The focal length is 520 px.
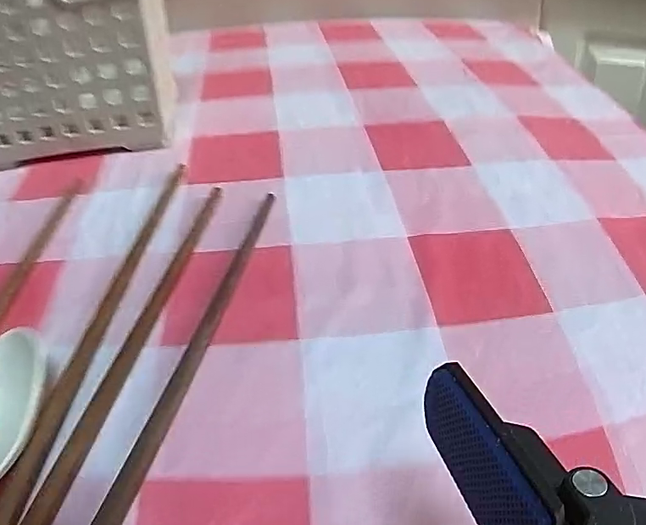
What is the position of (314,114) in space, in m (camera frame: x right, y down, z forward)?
(-0.004, -0.100, 0.350)

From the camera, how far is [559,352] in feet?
0.66

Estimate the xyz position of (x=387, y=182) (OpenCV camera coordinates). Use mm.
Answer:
(37, -43, 288)

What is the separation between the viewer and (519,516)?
7.7 centimetres

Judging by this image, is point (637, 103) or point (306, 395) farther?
point (637, 103)

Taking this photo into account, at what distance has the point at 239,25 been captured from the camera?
20.14 inches

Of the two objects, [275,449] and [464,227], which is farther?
[464,227]

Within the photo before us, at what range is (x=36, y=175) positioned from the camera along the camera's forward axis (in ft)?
0.98

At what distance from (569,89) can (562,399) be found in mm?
311

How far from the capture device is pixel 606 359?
0.647 feet

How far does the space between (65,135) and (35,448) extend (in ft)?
0.71

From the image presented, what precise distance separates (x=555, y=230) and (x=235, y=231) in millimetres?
168

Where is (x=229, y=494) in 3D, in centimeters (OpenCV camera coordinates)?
(-2.7, 7.6, 15.7)

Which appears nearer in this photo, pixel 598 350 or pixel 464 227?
pixel 598 350

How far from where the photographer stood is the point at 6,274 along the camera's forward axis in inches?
9.06

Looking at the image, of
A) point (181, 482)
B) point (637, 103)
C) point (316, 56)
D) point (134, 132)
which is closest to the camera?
point (181, 482)

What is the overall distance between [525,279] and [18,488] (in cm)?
22.5

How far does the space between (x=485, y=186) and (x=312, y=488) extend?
0.639 feet

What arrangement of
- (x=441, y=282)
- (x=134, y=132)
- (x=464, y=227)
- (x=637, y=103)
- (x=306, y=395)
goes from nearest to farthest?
(x=306, y=395) → (x=441, y=282) → (x=464, y=227) → (x=134, y=132) → (x=637, y=103)

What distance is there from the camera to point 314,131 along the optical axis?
33.2 centimetres

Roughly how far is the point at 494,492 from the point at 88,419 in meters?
0.15

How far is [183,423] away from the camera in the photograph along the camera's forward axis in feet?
0.58

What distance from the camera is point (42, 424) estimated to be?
0.17 m
